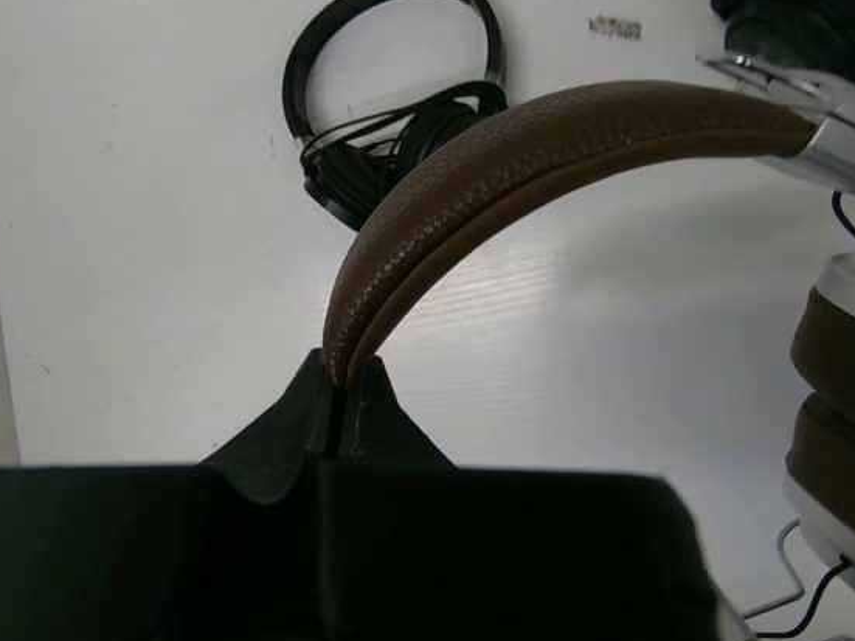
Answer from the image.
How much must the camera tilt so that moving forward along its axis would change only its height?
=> 16°
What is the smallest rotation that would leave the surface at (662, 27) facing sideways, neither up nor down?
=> 90°
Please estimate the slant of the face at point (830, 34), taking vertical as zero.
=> 80°
